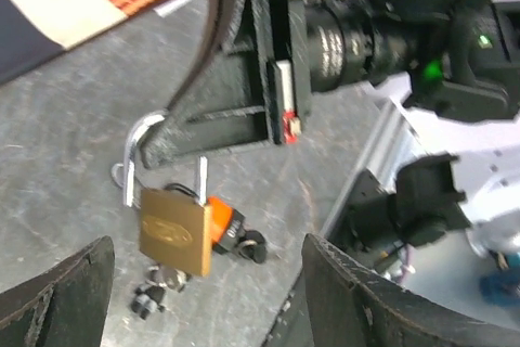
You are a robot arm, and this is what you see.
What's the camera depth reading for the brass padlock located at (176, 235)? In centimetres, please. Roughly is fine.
29 centimetres
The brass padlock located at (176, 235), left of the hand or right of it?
Left
